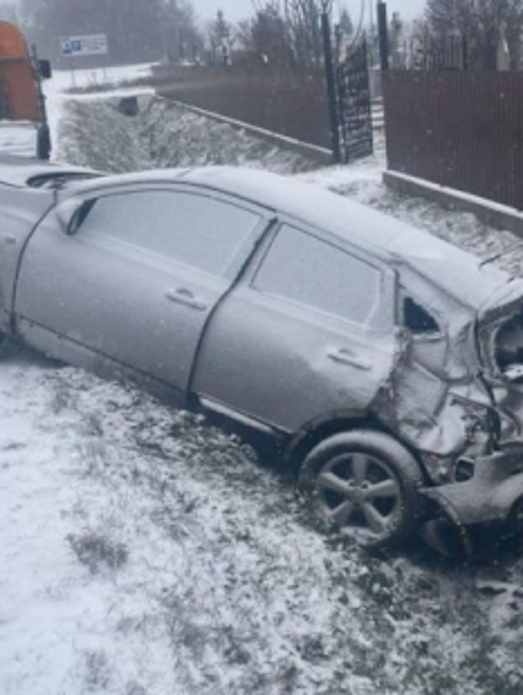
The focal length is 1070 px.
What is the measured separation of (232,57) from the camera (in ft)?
109

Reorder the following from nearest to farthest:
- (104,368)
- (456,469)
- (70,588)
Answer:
(70,588) < (456,469) < (104,368)

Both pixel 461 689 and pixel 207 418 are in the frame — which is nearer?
pixel 461 689

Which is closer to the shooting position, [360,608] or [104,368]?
[360,608]

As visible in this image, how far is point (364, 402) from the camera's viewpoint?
5.66 metres

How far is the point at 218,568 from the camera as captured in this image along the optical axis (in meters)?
5.16

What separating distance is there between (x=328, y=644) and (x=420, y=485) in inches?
42.9

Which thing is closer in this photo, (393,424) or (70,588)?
(70,588)

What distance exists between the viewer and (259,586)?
16.8 ft

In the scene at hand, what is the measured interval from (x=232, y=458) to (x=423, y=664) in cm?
173

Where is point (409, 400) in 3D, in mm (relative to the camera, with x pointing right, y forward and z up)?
(786, 5617, -280)

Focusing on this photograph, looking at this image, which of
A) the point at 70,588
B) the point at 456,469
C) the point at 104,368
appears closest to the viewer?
the point at 70,588

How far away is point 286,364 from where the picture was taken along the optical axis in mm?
5901

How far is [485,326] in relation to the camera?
5760mm

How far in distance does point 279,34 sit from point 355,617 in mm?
24836

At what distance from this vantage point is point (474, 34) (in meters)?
20.0

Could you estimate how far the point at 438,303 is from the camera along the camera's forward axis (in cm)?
577

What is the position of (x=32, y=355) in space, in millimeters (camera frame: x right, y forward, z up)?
(-1561, 7435, -62)

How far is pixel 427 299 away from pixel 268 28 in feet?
80.7

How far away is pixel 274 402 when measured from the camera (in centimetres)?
596

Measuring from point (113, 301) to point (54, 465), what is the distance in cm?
120

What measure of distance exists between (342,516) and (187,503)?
848 millimetres

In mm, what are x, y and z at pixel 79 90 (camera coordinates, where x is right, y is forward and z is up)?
(-7963, 48854, 11261)
